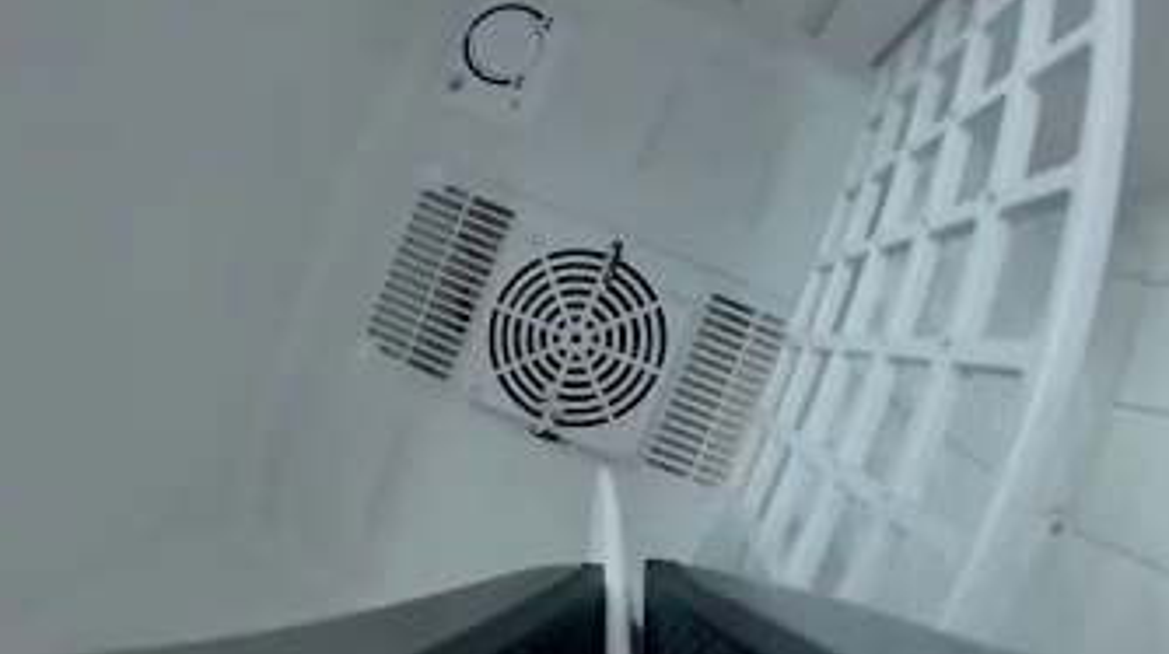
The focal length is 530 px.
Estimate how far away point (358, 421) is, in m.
0.242
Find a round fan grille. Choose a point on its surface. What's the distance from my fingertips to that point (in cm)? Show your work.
Where the fingertips would meet: at (603, 557), depth ≈ 10.7 cm
Round fan grille: at (579, 327), depth ≈ 23.4 cm
Ahead = object depth - fingertip depth = 23.4 - 10.7 = 12.7 cm
Right of the fingertips ≈ -1.8 cm
Down from the fingertips ≈ -4.5 cm
Straight-line distance = sqrt(ahead^2 + right^2 + down^2) = sqrt(12.7^2 + (-1.8)^2 + (-4.5)^2) = 13.6 cm
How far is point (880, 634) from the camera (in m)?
0.071
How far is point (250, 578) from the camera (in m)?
0.207
